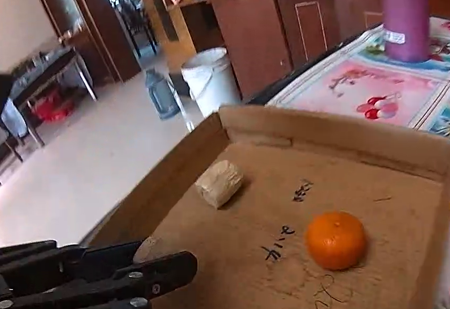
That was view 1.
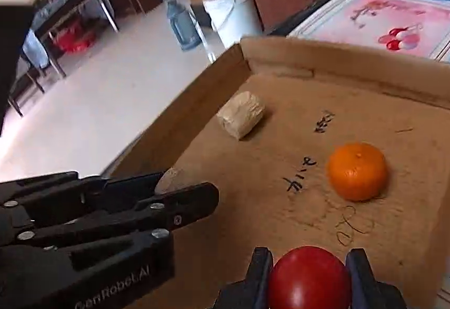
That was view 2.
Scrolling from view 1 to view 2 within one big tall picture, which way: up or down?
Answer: down
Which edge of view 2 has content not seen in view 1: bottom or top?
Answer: bottom
